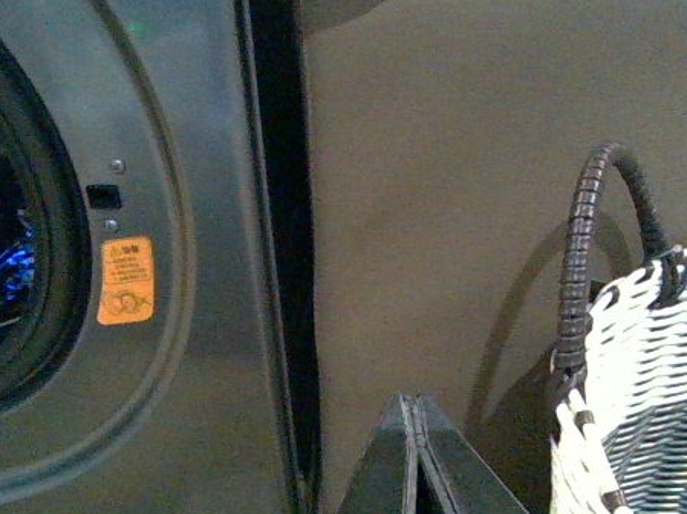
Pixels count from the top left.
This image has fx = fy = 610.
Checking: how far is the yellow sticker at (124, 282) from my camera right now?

37.7 centimetres, roughly.

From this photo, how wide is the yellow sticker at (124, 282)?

3.4 centimetres or so.

